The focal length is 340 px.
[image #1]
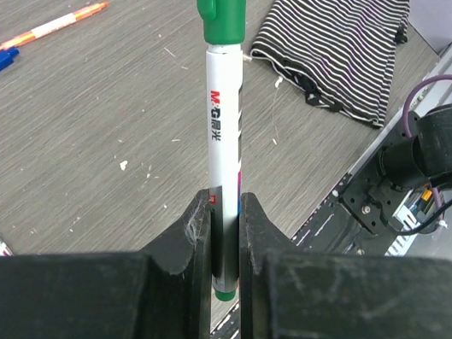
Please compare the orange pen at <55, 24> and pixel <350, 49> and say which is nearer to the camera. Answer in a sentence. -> Depth-wise, of the orange pen at <55, 24> and pixel <350, 49>, the nearer is the orange pen at <55, 24>.
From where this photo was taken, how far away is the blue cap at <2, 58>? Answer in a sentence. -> The blue cap at <2, 58> appears at a camera distance of 13.2 in.
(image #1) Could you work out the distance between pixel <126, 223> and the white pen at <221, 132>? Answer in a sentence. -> The distance from pixel <126, 223> to the white pen at <221, 132> is 10.9 in.
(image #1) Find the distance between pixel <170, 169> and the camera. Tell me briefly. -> The camera depth at pixel <170, 169> is 14.7 in.
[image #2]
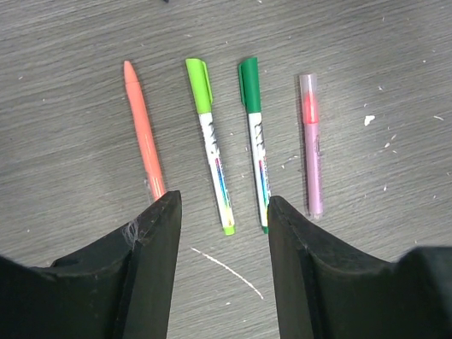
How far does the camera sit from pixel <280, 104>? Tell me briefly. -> Along the camera's viewing axis, pixel <280, 104> is 10.6 in out.
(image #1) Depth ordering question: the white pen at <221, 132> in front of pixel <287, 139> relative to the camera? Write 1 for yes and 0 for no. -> 1
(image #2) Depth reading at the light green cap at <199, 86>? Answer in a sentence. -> The camera depth at the light green cap at <199, 86> is 9.8 in.
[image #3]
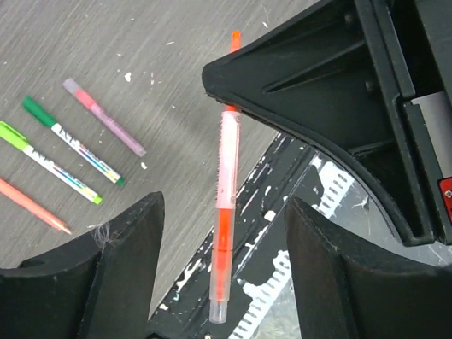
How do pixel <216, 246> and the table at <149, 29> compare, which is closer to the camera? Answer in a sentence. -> Comparing how far pixel <216, 246> and the table at <149, 29> are from the camera, the nearer is pixel <216, 246>.
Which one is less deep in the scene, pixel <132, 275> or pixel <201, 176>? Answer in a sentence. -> In the depth comparison of pixel <132, 275> and pixel <201, 176>, the closer one is pixel <132, 275>.
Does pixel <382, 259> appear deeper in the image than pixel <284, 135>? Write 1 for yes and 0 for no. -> 0
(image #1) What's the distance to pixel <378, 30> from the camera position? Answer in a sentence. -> Judging by eye, pixel <378, 30> is 20.3 in from the camera.
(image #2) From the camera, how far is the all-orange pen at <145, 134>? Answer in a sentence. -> Relative to the camera, the all-orange pen at <145, 134> sits at a depth of 9.9 in.
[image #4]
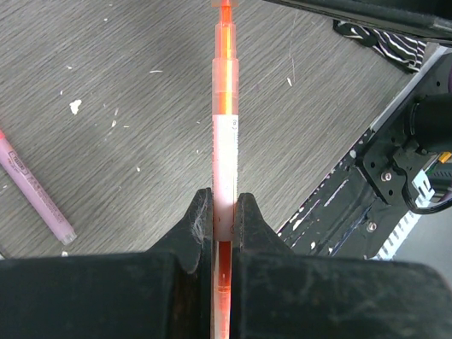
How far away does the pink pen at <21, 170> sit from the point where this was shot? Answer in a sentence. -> The pink pen at <21, 170> is at a depth of 8.4 in.
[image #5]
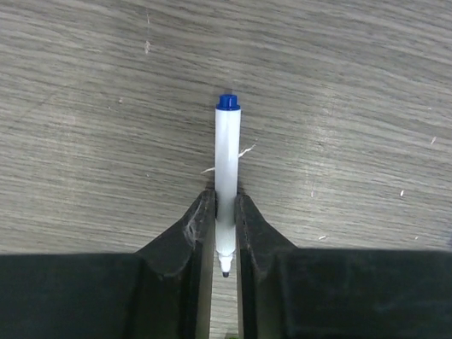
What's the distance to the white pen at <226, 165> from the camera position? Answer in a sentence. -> From the lens, the white pen at <226, 165> is about 5.4 in away.
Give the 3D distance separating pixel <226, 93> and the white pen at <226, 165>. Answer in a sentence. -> As the crow flies, pixel <226, 93> to the white pen at <226, 165> is 1.1 in.
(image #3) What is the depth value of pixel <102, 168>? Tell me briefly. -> Pixel <102, 168> is at a depth of 15.2 in.
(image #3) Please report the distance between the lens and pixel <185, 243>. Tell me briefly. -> From the lens, pixel <185, 243> is about 16.6 in away.
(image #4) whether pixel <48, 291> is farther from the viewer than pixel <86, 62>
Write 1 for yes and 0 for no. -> 0
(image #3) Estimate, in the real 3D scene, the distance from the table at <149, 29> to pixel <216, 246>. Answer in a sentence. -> Between the table at <149, 29> and pixel <216, 246>, the distance is 12.7 in.
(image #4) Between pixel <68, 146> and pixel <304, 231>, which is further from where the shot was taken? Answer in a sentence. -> Of pixel <304, 231> and pixel <68, 146>, the one sitting further away is pixel <304, 231>.
